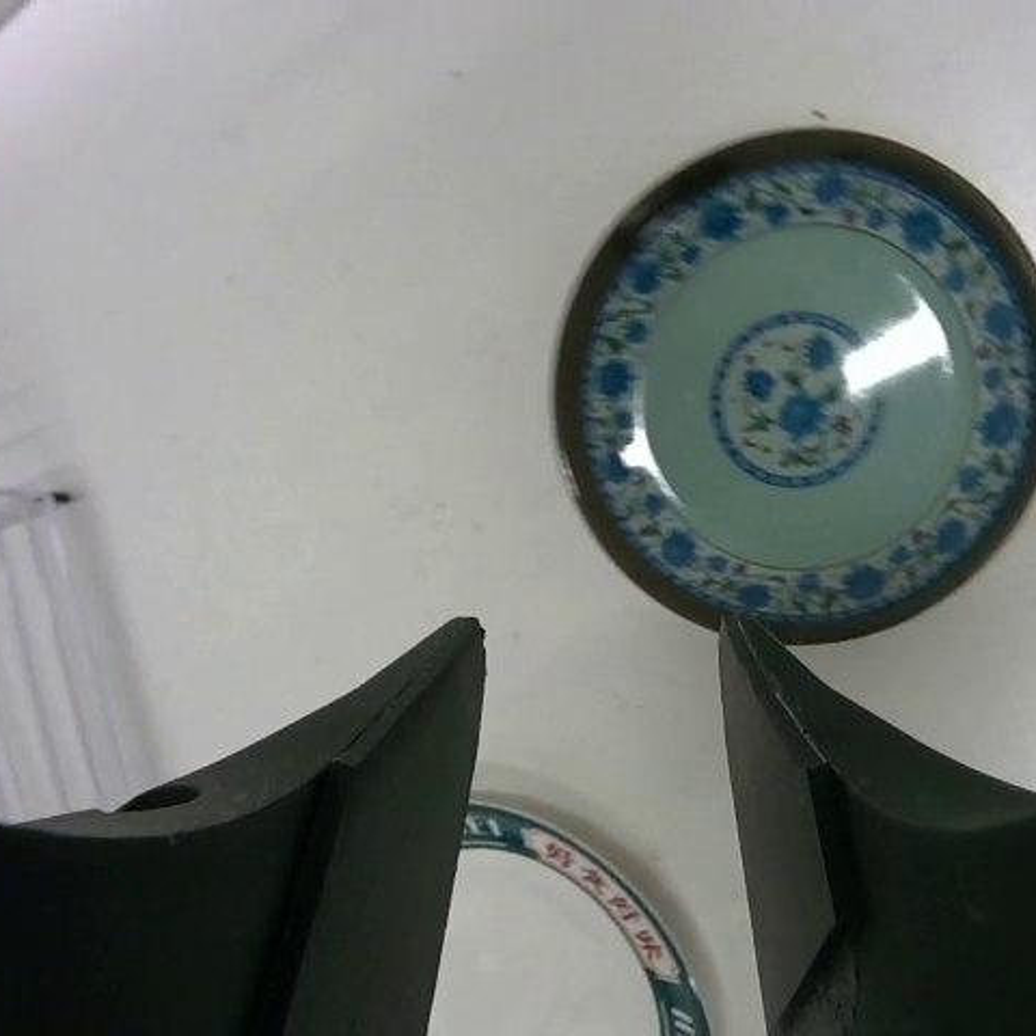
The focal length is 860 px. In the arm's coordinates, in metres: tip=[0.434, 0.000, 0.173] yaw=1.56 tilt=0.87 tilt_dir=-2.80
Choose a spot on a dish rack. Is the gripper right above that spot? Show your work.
Dish rack: pixel (33, 728)
Where the gripper would land: (772, 554)
Error right in the picture ≈ -0.396 m
Error up in the picture ≈ -0.104 m
Picture right, in the arm's axes = (cos(yaw), sin(yaw)) = (cos(1.56), sin(1.56)) = (0.011, 1.000)
Picture up, in the arm's axes = (-sin(yaw), cos(yaw)) = (-1.000, 0.011)
Move = error right × picture right + error up × picture up = -0.396 × (0.011, 1.000) + (-0.104) × (-1.000, 0.011) = (0.100, -0.397) m
Target = tip + move = (0.434, 0.000) + (0.100, -0.397) = (0.534, -0.397) m
Length of the move = √(0.100² + (-0.397)²) = 0.409 m
Lined up (within 0.02 m)? 0.409 ≥ 0.02, so no
